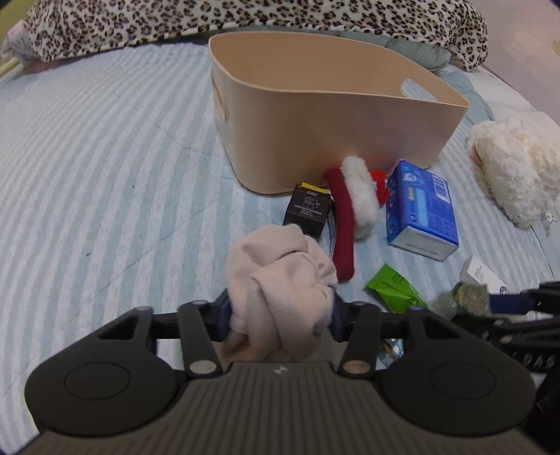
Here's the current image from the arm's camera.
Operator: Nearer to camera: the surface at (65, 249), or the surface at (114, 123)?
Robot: the surface at (65, 249)
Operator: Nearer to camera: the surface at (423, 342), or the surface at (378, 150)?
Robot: the surface at (423, 342)
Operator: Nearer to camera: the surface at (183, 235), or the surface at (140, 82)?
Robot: the surface at (183, 235)
